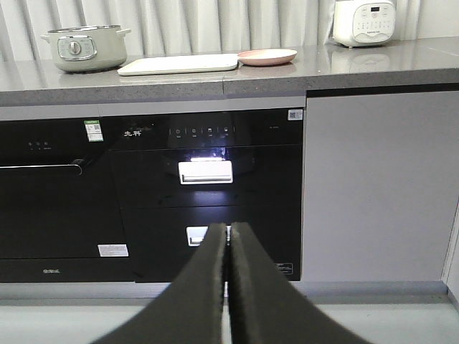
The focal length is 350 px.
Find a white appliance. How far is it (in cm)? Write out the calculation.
Pixel: (363, 23)
Opposite edges: (333, 23), (394, 23)
Size in pixels = 394 - 333 = 61 px
True size ≈ 21.7 cm
Depth = focal length × true size / size in pixels = 350 × 21.7 / 61 = 124.5 cm
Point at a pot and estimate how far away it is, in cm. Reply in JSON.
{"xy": [83, 48], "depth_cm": 113.5}
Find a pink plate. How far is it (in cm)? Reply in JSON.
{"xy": [276, 57], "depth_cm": 107.0}
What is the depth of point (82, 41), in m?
1.13
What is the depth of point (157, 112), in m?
1.02
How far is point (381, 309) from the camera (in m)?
1.24
